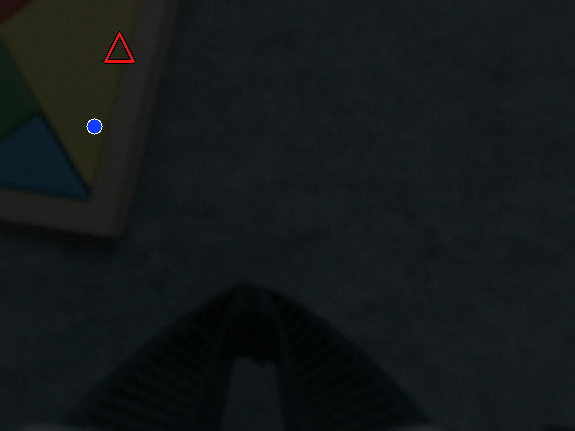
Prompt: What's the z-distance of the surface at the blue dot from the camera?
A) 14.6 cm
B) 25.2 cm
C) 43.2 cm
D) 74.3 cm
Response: A)

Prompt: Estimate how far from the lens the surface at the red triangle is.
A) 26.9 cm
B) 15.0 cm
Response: B)

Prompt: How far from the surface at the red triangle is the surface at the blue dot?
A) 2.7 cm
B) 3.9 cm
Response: A)

